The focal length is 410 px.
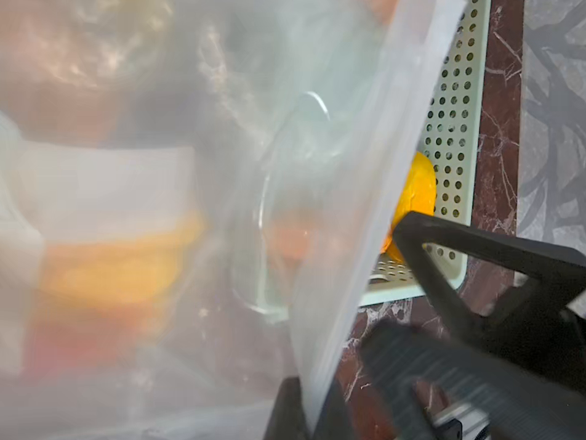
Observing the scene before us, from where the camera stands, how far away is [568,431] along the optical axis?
96 millimetres

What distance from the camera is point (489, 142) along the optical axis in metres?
0.58

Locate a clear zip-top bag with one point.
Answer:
(105, 65)

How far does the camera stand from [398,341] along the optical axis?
114 millimetres

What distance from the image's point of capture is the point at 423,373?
0.11 meters

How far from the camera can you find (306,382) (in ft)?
0.29

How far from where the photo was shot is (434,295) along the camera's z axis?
183 mm

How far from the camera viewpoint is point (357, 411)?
517mm

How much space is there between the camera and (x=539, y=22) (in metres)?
0.64
